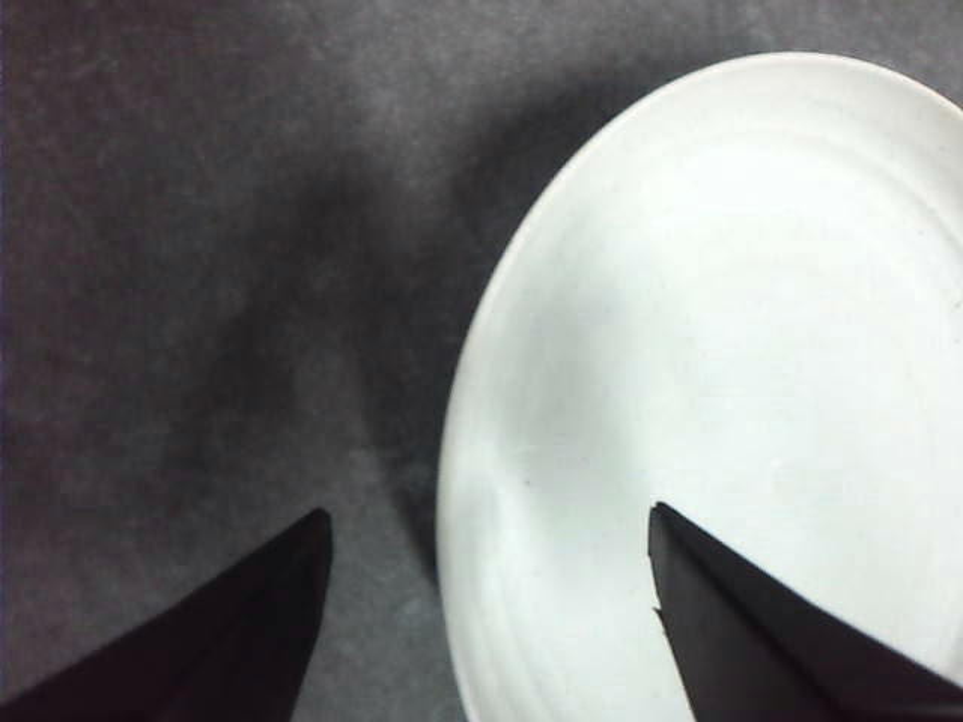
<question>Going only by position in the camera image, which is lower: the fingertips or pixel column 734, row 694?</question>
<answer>pixel column 734, row 694</answer>
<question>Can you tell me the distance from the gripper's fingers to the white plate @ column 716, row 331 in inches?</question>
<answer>roughly 3.5in</answer>
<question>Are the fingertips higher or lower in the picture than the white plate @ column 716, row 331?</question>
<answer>lower</answer>
